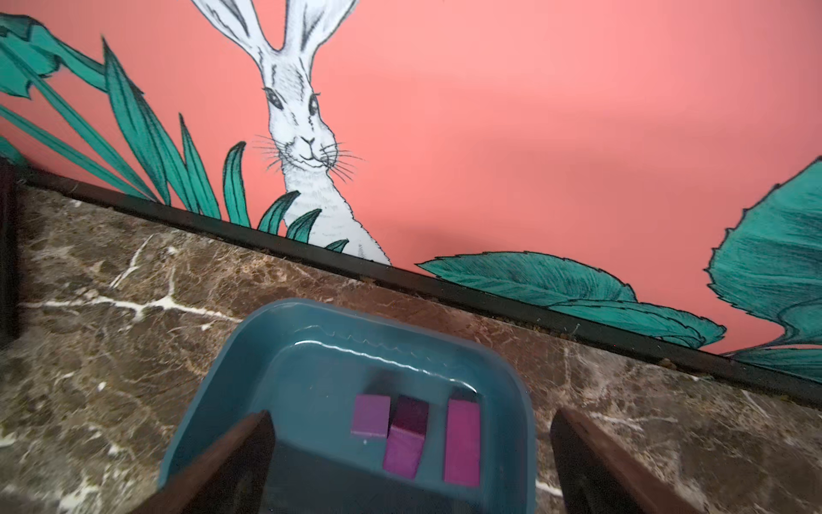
<question>How far does the small purple cube located at (372, 405) sit to either side of the jaws? Answer in a sentence.</question>
<answer>It's 3.0 cm left.</answer>
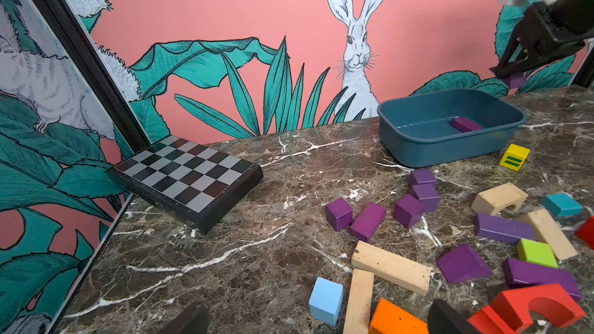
<question>How far does the orange block located at (397, 329) sit to either side of the jaws? Answer in a sentence.</question>
<answer>It's 7.5 cm right.</answer>
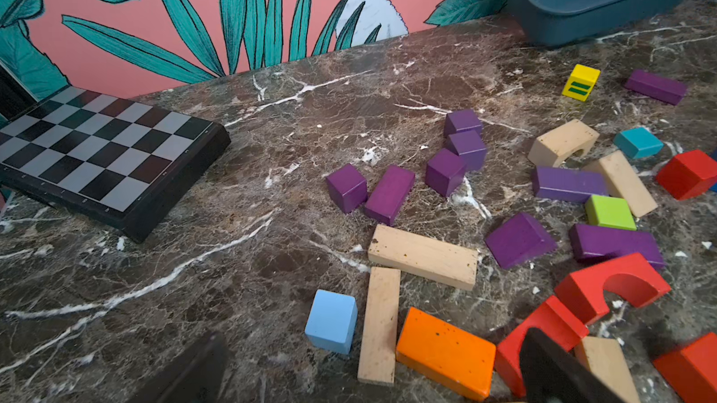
<question>How far does the tan block located at (556, 144) sit to either side of the jaws? Answer in a sentence.</question>
<answer>It's 18.8 cm right.</answer>
